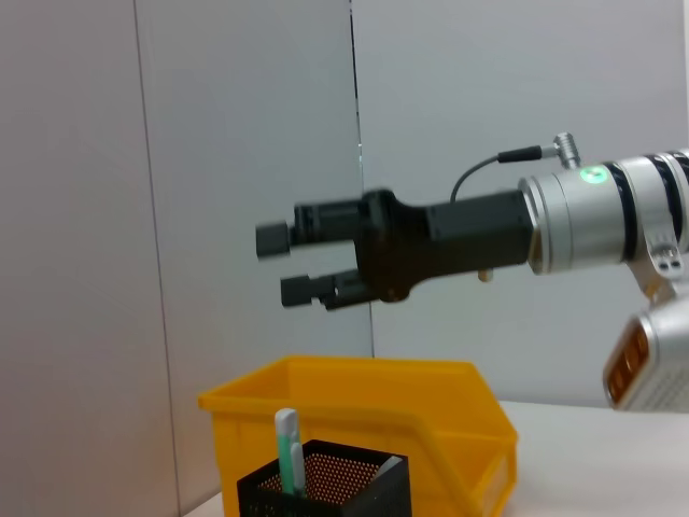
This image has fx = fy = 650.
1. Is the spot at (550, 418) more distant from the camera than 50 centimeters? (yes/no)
yes
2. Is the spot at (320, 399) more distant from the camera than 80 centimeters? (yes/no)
no
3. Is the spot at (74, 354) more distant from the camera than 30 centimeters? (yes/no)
yes
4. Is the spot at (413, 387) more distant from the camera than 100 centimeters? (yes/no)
no
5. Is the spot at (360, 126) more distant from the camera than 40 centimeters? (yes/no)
yes
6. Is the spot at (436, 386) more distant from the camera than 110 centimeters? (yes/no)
no
